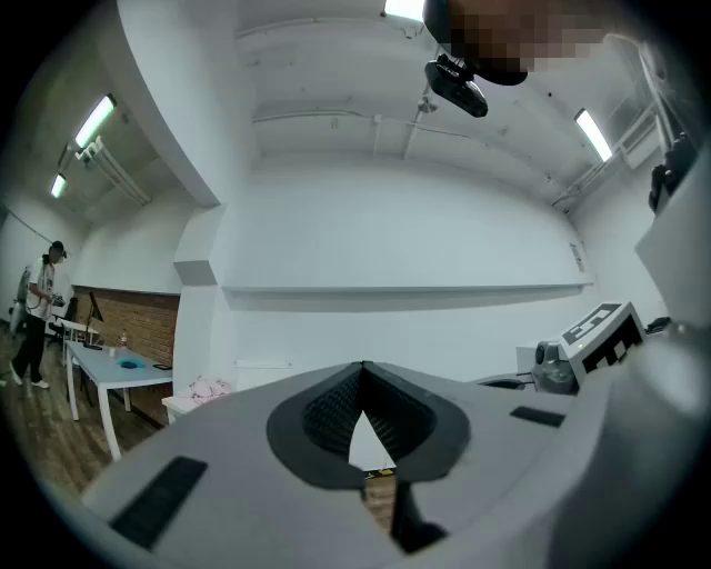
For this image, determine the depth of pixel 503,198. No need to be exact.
1.6m
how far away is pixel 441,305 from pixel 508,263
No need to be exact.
0.9m
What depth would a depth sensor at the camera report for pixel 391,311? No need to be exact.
1.2m
